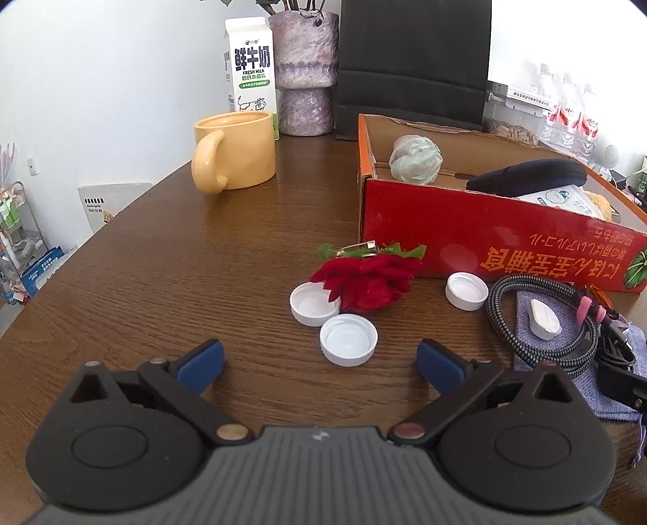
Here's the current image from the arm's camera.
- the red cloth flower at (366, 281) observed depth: 15.3 centimeters
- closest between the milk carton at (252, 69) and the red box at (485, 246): the red box
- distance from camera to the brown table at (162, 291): 19.4 centimeters
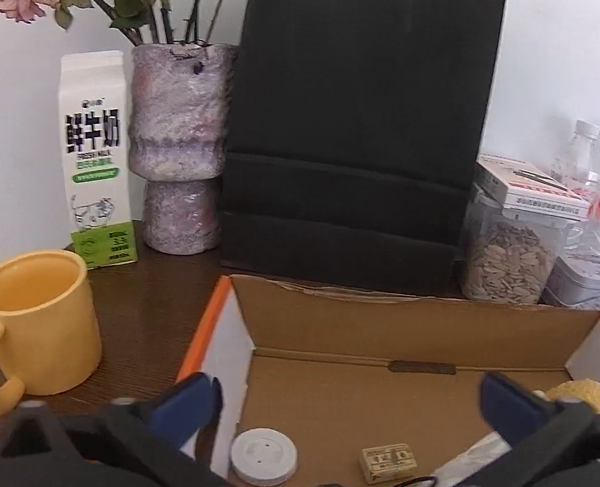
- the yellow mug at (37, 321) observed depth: 23.8 centimeters
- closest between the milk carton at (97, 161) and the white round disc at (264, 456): the white round disc
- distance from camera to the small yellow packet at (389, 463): 22.5 centimeters
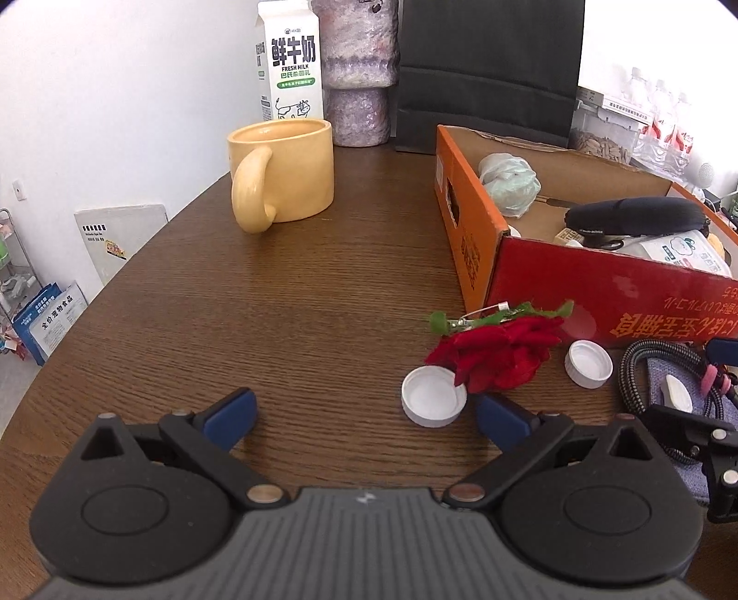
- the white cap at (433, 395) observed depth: 14.9 centimeters
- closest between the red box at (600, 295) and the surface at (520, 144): the red box at (600, 295)
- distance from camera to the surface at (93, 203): 72.7 centimeters
